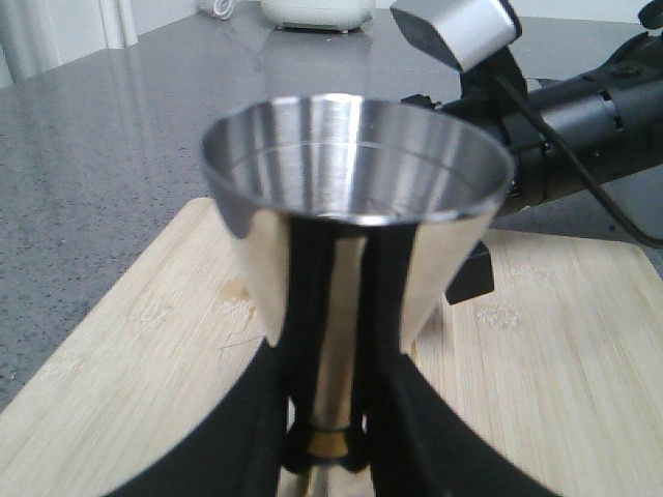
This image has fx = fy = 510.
Along the camera's viewing axis, the jigger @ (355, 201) is 4 inches out.
The gripper, to aim squarely at the jigger, must move in the image up.
